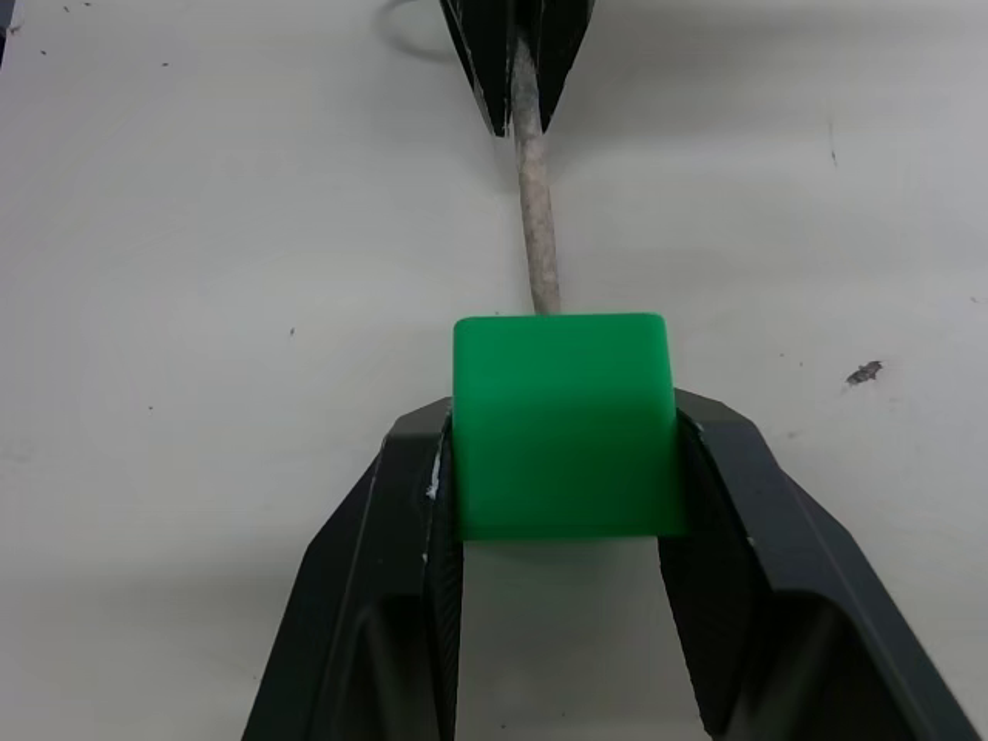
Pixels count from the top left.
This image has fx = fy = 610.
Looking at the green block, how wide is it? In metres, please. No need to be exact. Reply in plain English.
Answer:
Side to side, the width of the green block is about 0.03m.
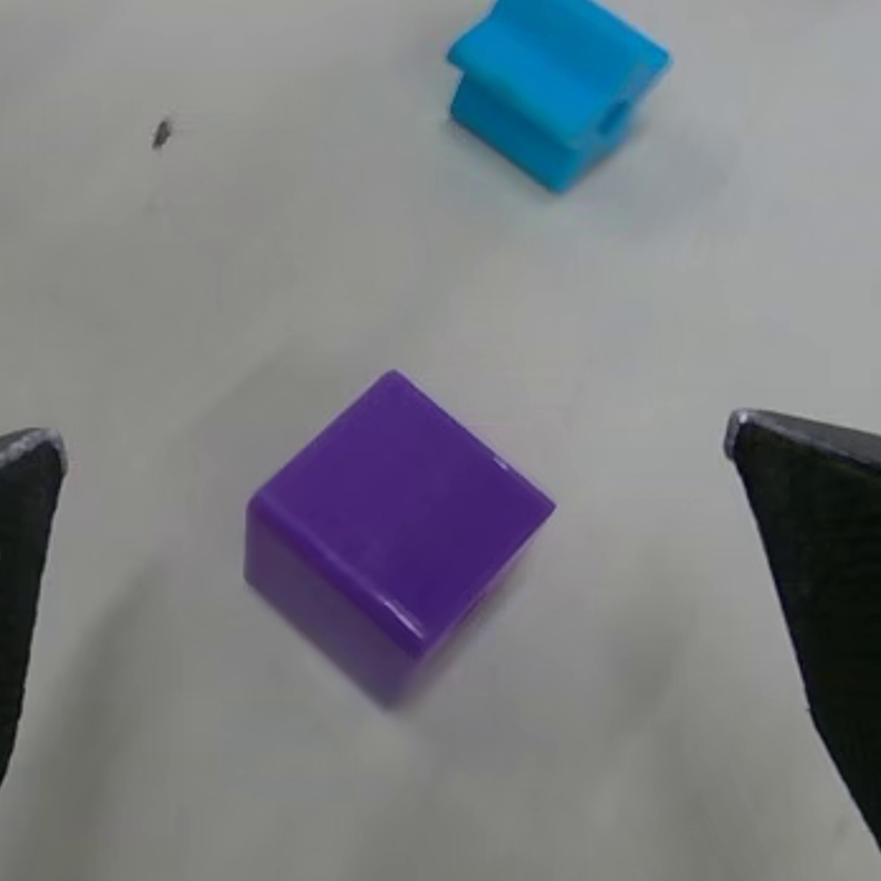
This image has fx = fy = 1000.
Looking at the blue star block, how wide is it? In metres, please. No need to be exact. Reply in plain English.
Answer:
Side to side, the width of the blue star block is about 0.03m.
